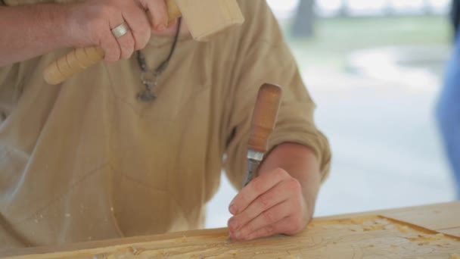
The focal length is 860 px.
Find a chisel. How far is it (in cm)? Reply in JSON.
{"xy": [262, 126], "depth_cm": 113.3}
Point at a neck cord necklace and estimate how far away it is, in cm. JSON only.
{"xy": [156, 73], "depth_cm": 131.5}
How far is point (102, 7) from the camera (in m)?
1.103
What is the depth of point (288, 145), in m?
1.308
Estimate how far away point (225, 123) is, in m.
1.396
